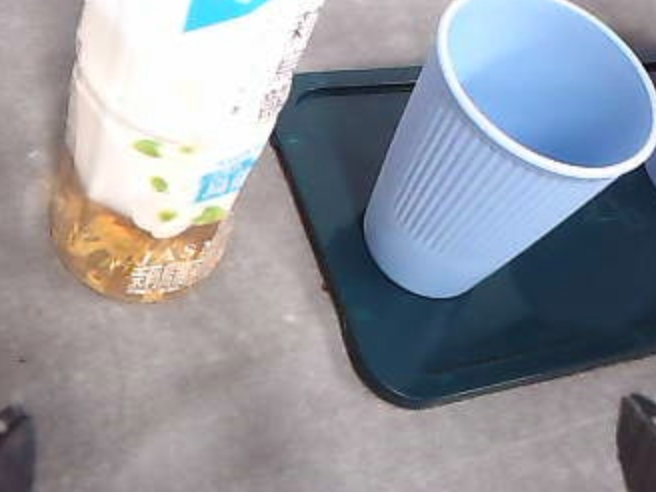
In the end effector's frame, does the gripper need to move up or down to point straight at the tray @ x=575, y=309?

Down.

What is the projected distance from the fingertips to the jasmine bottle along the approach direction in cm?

11.7 cm.

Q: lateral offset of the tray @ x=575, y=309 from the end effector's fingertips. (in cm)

10.4 cm to the right.

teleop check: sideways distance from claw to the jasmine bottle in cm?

3.1 cm to the left.

